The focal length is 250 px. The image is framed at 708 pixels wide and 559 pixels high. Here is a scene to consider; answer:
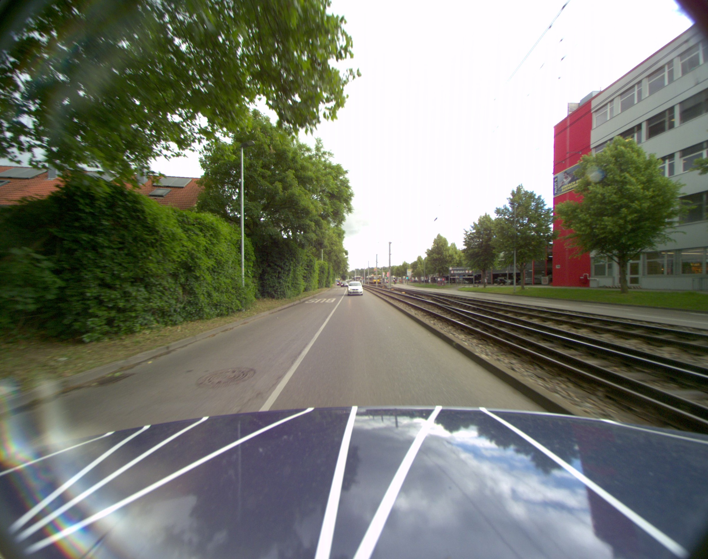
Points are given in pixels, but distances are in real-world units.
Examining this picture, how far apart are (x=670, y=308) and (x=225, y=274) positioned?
25.2m

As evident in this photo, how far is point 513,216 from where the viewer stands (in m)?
30.8

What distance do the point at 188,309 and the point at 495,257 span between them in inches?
1598

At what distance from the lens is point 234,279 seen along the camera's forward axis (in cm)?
1136

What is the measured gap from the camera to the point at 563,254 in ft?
109

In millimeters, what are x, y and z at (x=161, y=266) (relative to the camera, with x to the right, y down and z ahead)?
(-5478, -453, 7011)

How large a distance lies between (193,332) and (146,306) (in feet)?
4.87

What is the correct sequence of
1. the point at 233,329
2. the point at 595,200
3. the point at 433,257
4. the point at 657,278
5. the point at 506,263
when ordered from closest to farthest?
the point at 233,329, the point at 595,200, the point at 657,278, the point at 506,263, the point at 433,257

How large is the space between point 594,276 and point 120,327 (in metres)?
40.9

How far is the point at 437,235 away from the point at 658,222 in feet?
142

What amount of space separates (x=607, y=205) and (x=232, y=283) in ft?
86.8

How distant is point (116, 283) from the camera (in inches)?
246

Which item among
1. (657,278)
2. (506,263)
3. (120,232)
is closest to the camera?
(120,232)

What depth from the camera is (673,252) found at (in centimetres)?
2226

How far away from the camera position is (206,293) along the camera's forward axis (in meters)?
8.94

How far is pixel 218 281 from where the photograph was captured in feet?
31.7

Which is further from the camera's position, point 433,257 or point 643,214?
point 433,257

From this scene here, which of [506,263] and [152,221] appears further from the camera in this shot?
[506,263]

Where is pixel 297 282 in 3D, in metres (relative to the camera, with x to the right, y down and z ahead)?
(-5.14, -0.03, 21.97)

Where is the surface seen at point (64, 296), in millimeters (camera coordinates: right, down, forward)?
(-6640, 316, 5677)

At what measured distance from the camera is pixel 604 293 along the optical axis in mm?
21281

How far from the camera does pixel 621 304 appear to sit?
58.3ft

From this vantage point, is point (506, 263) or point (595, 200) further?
point (506, 263)
